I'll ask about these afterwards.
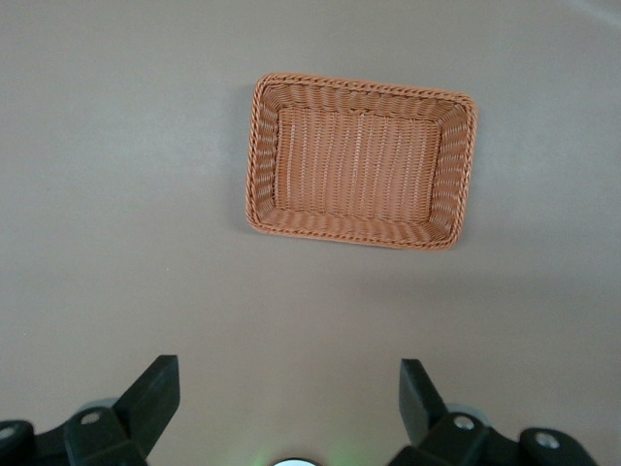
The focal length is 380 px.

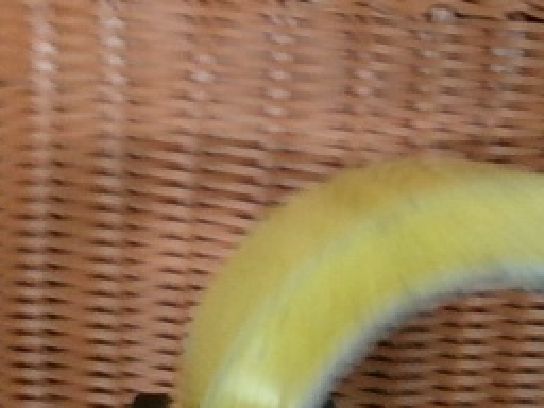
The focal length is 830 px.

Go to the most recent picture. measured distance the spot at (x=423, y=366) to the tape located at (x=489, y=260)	14.1 centimetres
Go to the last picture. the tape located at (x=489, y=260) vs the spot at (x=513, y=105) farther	the spot at (x=513, y=105)
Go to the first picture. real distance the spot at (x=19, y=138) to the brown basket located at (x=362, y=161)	58.7 centimetres
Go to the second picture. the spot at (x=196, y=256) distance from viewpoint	25.6 centimetres
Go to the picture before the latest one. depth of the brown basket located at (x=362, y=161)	64.0 centimetres
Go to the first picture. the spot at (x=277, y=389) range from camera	70.4 centimetres
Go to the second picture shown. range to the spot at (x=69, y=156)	24.6 centimetres
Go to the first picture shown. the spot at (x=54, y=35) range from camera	61.3 centimetres
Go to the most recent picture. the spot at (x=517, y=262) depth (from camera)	13.2 centimetres
